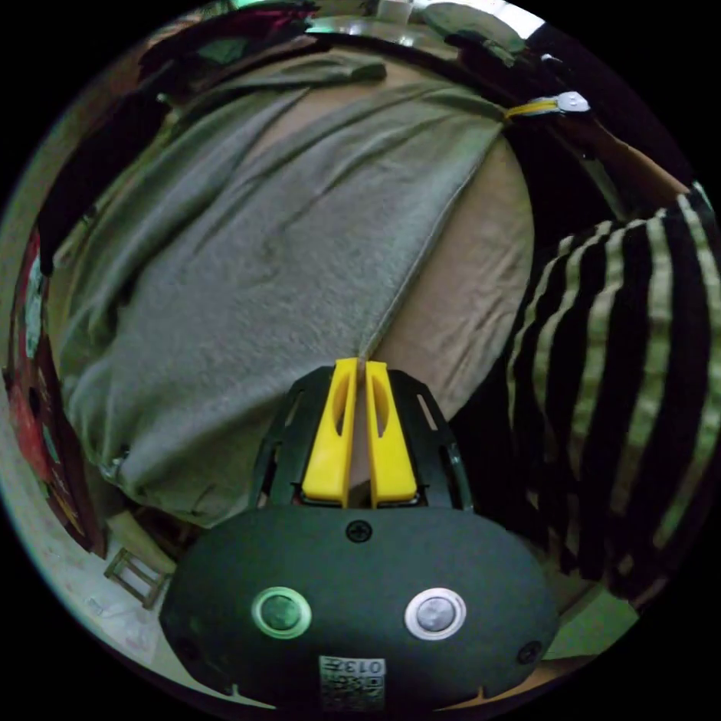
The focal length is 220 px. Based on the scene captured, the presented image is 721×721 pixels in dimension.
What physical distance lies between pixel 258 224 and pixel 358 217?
0.081 metres

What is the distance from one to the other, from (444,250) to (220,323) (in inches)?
7.85

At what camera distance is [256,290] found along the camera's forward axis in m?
0.152

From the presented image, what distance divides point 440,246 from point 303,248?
11.6cm

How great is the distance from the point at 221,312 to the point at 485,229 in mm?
252

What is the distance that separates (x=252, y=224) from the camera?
0.140 m

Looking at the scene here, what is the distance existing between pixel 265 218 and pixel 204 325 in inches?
3.90

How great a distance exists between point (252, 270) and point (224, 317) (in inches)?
1.73

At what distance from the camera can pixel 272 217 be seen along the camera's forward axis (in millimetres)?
142

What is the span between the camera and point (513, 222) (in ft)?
0.553

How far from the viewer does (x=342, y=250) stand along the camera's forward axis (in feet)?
0.521

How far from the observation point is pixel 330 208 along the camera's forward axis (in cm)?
14.8

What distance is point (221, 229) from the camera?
13.7cm

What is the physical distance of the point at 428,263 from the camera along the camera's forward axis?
0.552ft

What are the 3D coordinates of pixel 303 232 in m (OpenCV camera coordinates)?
(-0.045, -0.100, 0.149)

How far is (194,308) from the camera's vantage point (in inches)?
5.72

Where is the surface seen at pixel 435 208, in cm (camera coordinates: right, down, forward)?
(6.7, -13.7, 15.9)

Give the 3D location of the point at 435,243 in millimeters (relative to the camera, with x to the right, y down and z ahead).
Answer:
(65, -103, 167)
